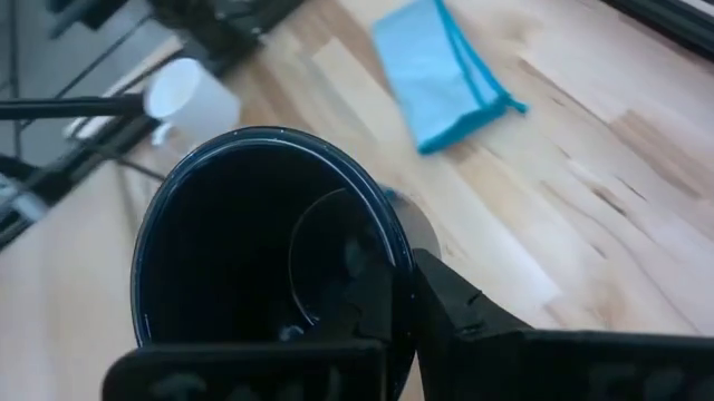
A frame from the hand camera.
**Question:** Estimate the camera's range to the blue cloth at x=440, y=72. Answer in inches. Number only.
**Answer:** 15.7

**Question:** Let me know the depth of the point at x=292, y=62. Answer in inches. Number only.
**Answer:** 20.2

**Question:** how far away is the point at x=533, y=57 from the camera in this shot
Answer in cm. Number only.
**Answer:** 37.7

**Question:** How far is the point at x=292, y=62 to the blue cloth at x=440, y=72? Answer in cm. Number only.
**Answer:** 22.4

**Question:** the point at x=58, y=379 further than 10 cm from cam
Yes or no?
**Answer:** yes

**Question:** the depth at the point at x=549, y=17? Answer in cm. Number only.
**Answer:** 38.6

